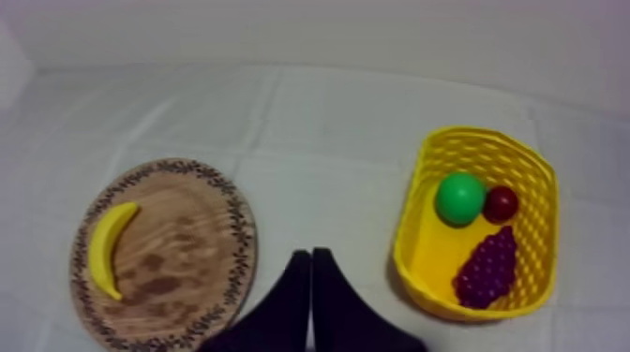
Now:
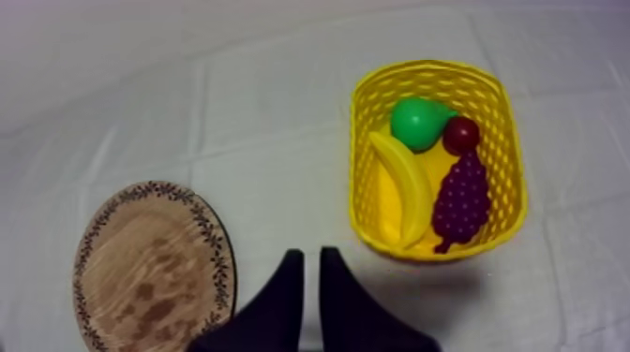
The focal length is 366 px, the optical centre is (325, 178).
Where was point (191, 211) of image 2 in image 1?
[228, 202]
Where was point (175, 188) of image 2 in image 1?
[218, 176]
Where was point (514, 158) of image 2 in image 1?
[550, 242]
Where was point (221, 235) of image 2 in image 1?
[251, 234]
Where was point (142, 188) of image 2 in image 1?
[184, 164]
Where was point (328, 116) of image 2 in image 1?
[386, 158]
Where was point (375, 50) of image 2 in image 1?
[444, 112]
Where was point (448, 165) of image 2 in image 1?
[483, 235]
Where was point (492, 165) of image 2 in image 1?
[525, 246]
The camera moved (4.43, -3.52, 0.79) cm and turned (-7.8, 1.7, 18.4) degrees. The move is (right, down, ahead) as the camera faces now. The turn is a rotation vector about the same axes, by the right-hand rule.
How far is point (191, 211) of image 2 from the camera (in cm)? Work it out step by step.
In image 1: (228, 202)
Lens distortion: too large to triangulate
Depth: about 48.1 cm
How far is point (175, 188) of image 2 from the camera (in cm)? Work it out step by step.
In image 1: (218, 176)
Lens distortion: too large to triangulate
Depth: about 49.7 cm
